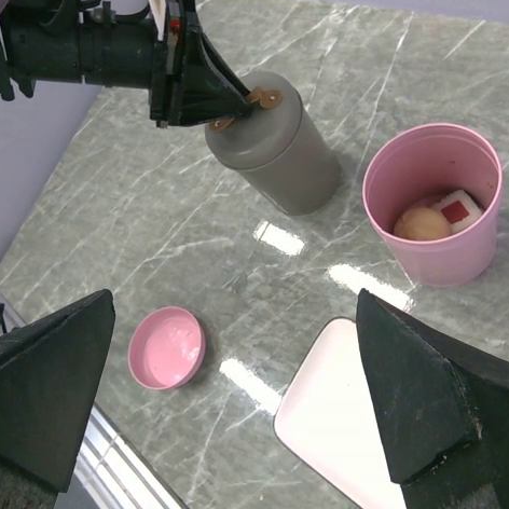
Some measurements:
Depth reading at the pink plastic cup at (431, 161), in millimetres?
402

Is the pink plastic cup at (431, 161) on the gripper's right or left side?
right

